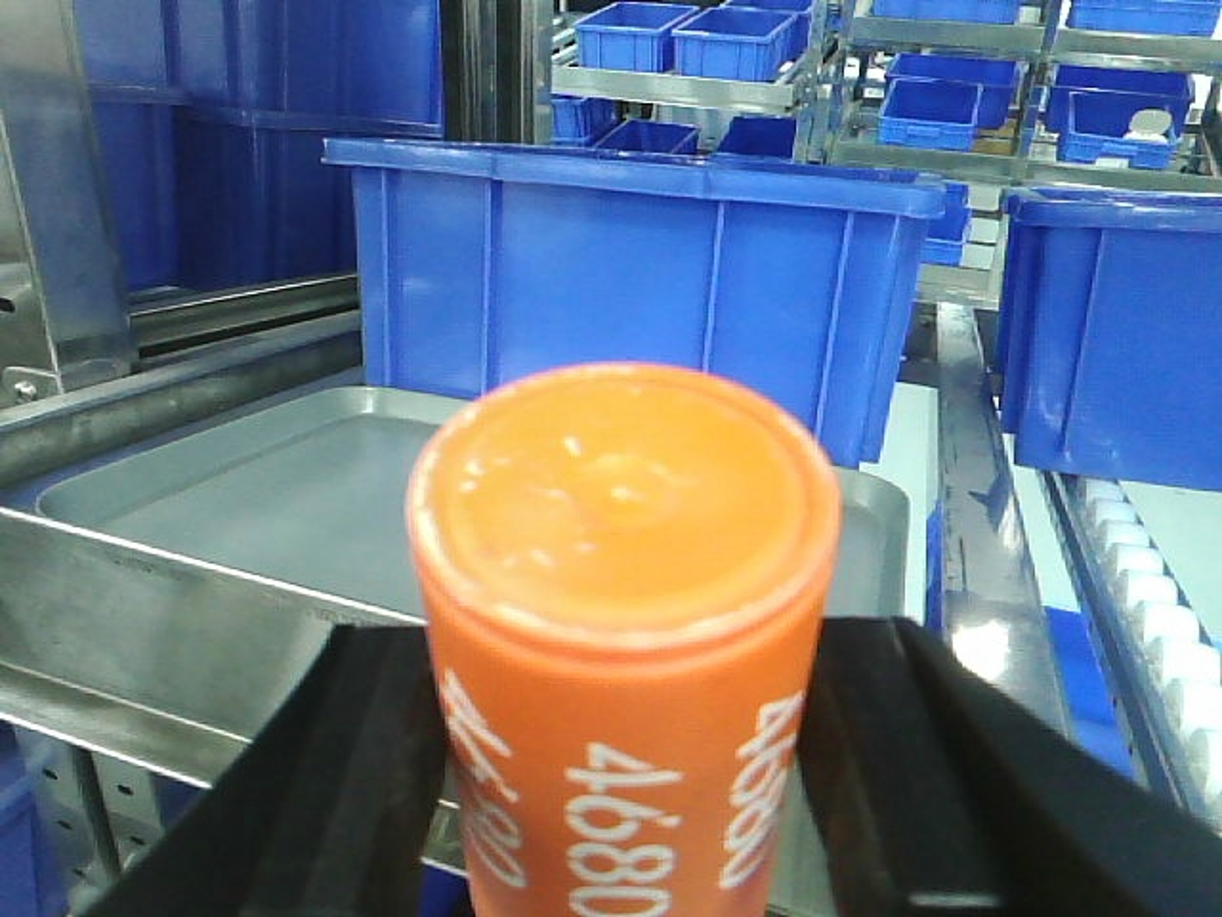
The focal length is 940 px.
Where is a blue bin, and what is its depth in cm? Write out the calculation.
Location: (631, 287)
Endpoints: (359, 267), (910, 322)
Span in pixels = √((910 - 359)² + (322 - 267)²) = 554 px
True span ≈ 32.7 cm
Distance from the camera = focal length × true span / span in pixels = 940 × 32.7 / 554 = 55.5 cm
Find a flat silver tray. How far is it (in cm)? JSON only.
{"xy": [247, 497], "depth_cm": 46.0}
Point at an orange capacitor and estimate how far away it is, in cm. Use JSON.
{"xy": [623, 516], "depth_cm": 9.1}
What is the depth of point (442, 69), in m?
1.019
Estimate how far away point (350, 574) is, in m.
0.398
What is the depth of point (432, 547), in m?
0.087
